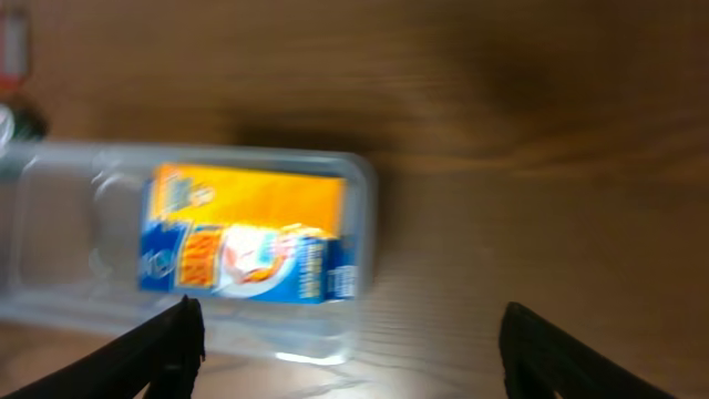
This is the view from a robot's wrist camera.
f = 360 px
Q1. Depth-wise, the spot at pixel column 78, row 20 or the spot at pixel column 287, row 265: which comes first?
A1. The spot at pixel column 287, row 265.

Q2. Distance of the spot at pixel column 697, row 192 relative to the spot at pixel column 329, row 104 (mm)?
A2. 300 mm.

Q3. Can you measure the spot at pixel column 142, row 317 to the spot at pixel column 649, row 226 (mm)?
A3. 456 mm.

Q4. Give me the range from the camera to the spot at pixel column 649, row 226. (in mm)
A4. 275 mm.

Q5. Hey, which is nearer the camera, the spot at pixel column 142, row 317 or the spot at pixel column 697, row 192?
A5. The spot at pixel column 697, row 192.

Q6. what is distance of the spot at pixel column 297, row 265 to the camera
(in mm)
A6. 296 mm.

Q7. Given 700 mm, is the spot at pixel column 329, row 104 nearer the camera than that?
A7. Yep.

